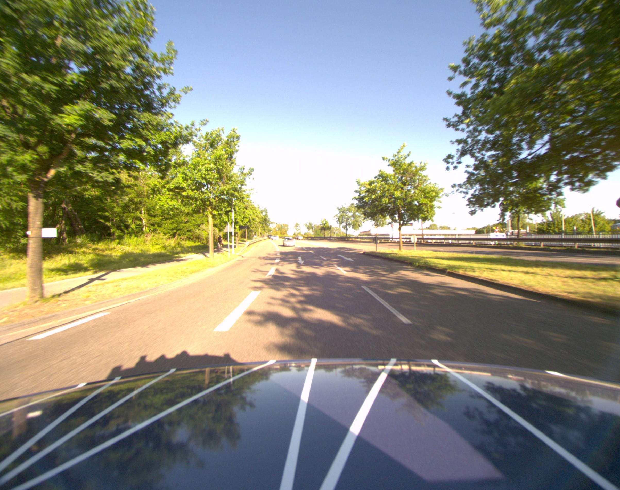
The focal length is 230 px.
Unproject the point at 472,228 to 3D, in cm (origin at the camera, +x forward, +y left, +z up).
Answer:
(6485, -4564, 458)

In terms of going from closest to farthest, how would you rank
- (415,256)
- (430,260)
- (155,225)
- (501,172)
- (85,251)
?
(501,172) < (430,260) < (415,256) < (85,251) < (155,225)

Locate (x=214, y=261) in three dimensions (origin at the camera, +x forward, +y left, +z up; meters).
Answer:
(15.95, 6.38, -1.12)

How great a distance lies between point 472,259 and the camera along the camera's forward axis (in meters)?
11.9

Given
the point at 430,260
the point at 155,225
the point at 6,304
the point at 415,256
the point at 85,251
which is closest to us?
the point at 6,304

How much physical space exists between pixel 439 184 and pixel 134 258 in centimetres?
2150

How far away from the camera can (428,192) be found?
16.1m

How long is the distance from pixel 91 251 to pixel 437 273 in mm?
22566

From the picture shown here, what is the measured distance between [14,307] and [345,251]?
735 inches

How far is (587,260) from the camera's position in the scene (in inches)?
430

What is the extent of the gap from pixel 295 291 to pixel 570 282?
7586mm

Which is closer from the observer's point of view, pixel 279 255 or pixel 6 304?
pixel 6 304

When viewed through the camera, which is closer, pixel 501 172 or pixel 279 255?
pixel 501 172

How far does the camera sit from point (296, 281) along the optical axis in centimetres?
936

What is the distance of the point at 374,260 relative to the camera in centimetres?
1437

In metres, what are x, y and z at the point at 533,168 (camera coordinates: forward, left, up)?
(8.13, -7.94, 2.70)

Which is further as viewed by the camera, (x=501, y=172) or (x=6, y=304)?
(x=501, y=172)

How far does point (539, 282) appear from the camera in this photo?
622cm

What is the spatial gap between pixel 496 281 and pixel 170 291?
1055cm

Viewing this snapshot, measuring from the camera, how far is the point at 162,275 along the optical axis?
1065cm

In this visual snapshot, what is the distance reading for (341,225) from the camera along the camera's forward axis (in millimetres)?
57183

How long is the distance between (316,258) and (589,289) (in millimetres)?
13794

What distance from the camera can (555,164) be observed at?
6.06m
